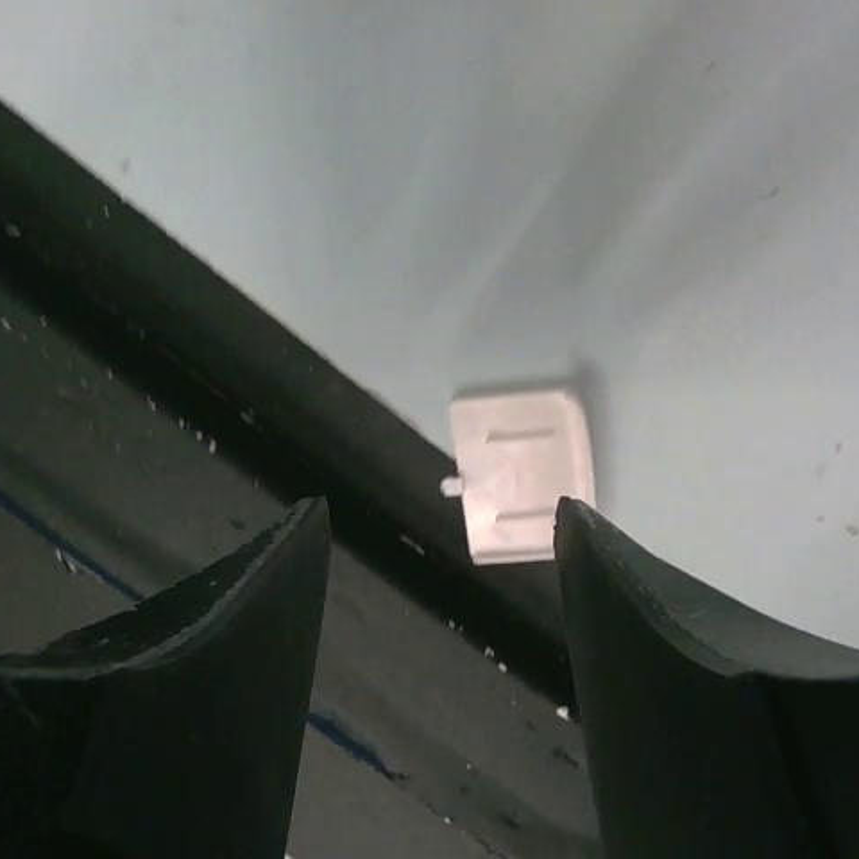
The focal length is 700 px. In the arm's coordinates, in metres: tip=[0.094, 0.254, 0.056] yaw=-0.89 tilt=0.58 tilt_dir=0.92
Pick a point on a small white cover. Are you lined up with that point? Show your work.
Small white cover: at (523, 473)
Going straight down, the gripper lands at: (467, 444)
Gap right in the picture ≈ 0.014 m
Gap up in the picture ≈ -0.008 m
Picture right, in the arm's axes = (cos(yaw), sin(yaw)) = (cos(-0.89), sin(-0.89)) = (0.629, -0.777)
Picture up, in the arm's axes = (-sin(yaw), cos(yaw)) = (0.777, 0.629)
Move = gap right × picture right + gap up × picture up = 0.014 × (0.629, -0.777) + (-0.008) × (0.777, 0.629) = (0.003, -0.016) m
Target = tip + move = (0.094, 0.254) + (0.003, -0.016) = (0.097, 0.238) m
Distance to move = √(0.003² + (-0.016)²) = 0.016 m
Lined up (within 0.02 m)? 0.016 < 0.02, so yes
